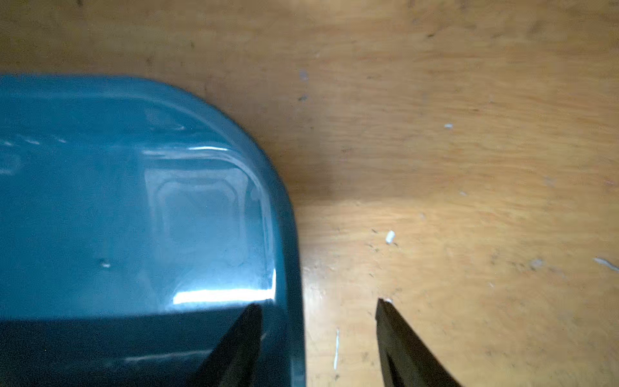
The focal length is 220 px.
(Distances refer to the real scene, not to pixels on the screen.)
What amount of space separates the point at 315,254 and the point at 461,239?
3.95 inches

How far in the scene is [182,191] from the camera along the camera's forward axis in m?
0.124

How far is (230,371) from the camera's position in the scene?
6.8 centimetres

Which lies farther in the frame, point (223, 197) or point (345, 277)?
point (345, 277)

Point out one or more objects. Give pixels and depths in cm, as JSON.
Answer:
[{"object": "storage box", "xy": [134, 201], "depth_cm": 12.4}]

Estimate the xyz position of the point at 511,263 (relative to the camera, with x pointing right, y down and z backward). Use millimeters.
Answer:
(142, 47, -154)

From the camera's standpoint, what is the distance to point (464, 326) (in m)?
0.160

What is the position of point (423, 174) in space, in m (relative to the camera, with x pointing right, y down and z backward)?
(0.072, -0.011, -0.138)

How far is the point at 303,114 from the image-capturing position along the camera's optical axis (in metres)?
0.127

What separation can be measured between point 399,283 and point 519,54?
15.1 cm

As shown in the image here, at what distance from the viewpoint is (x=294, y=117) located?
127mm

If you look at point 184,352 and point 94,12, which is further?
point 184,352

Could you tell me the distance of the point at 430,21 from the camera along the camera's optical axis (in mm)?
123

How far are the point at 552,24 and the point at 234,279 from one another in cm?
23.8

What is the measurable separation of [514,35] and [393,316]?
16.4 cm

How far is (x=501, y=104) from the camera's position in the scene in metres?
0.134

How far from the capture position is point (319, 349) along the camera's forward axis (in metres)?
0.155

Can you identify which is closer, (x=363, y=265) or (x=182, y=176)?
(x=182, y=176)
